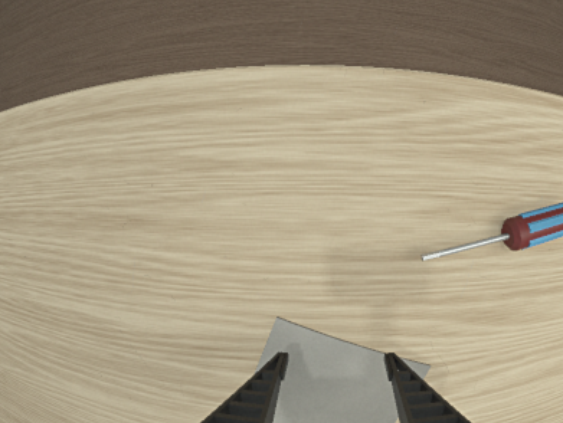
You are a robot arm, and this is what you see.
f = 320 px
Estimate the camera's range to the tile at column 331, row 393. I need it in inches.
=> Roughly 7.1 in
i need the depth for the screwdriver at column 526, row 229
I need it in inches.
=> Roughly 5.4 in
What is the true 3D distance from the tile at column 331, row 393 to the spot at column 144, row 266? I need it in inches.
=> Roughly 5.6 in
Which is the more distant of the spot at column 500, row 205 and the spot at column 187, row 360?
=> The spot at column 187, row 360
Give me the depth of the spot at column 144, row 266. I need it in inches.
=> Roughly 7.4 in
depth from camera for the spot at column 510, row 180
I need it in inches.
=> Roughly 6.1 in
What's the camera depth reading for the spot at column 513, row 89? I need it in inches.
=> Roughly 5.8 in
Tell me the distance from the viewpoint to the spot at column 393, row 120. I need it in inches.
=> Roughly 6.3 in
